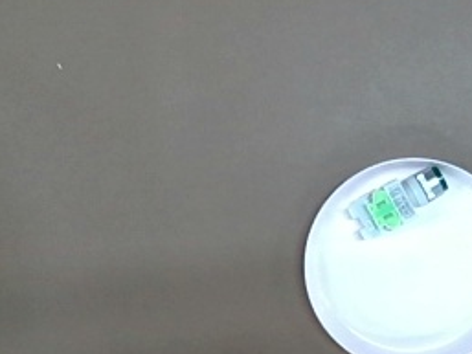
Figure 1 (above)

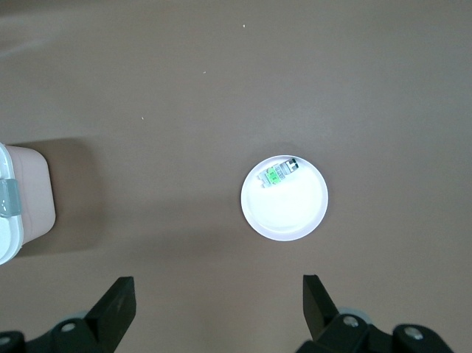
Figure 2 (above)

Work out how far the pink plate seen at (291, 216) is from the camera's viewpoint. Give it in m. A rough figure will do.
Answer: Approximately 0.62 m.
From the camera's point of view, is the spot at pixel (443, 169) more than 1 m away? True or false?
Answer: False
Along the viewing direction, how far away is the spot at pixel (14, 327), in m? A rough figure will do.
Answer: It's 0.67 m away.
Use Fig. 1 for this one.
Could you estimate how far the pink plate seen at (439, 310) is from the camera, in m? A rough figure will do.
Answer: I'd say 0.60 m.
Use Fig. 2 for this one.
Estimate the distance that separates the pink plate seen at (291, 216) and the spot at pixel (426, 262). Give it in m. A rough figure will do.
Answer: It's about 0.31 m.
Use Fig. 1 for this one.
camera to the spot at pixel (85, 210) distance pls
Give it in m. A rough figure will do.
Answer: About 0.64 m.
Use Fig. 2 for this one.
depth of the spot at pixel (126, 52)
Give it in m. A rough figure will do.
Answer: Close to 0.61 m.
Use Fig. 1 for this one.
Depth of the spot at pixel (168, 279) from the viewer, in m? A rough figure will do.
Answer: About 0.63 m from the camera.
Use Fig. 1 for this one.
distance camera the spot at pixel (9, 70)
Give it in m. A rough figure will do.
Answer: That's 0.65 m.
